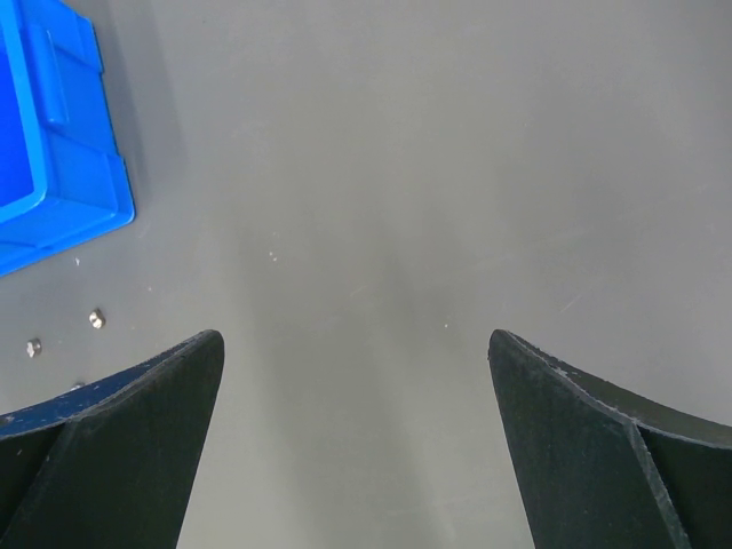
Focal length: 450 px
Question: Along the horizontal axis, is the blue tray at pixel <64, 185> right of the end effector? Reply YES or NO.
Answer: NO

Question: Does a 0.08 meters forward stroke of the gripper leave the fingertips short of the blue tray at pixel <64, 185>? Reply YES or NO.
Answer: YES

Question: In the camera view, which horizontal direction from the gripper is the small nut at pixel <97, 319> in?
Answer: left

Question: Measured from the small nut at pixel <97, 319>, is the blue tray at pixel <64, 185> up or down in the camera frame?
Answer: up

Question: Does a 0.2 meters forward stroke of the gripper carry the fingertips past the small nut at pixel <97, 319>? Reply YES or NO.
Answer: YES

